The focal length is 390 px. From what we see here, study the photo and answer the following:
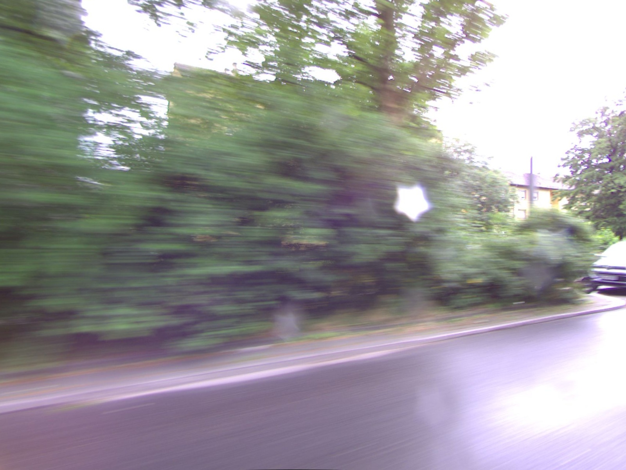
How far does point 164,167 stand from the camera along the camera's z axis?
3909 millimetres

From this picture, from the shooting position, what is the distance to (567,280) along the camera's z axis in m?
9.76

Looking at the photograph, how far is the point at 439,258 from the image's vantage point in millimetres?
6813

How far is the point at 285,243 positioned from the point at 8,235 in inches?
118

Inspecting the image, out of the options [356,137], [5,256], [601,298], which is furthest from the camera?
[601,298]

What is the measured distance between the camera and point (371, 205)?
5.53 m

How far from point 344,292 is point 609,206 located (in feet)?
114

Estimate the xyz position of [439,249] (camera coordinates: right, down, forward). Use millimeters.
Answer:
(2080, 231, 6430)

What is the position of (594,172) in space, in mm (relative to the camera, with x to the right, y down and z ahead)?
(22974, -4920, 32528)

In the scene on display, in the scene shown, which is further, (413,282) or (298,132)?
(413,282)

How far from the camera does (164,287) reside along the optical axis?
404 centimetres

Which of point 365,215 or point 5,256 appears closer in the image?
point 5,256

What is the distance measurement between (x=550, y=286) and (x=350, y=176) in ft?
22.8

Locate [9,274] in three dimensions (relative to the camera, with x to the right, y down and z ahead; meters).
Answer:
(-2.84, 0.35, 3.50)

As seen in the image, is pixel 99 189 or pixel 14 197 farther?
pixel 99 189

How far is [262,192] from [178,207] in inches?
36.8

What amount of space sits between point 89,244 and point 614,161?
39076 millimetres

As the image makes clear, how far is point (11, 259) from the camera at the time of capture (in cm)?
336

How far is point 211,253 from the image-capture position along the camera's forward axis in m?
4.22

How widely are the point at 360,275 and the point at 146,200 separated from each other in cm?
430

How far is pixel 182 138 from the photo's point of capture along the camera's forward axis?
4.32 m

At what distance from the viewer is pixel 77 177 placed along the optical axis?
4076mm

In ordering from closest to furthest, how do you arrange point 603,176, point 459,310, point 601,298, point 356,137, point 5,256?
point 5,256
point 356,137
point 459,310
point 601,298
point 603,176
